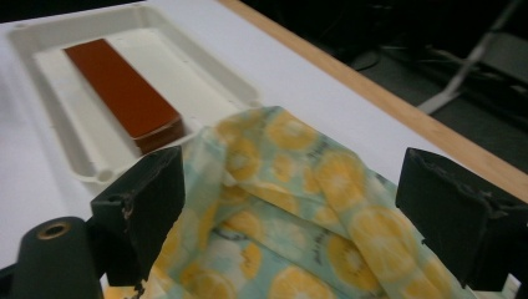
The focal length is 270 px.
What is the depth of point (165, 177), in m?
0.079
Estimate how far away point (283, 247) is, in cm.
23.2
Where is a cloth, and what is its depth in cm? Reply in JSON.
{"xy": [292, 229], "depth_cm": 24.1}
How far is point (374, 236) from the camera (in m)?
0.192
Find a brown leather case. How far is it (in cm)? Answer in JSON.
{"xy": [148, 118], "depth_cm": 24.5}
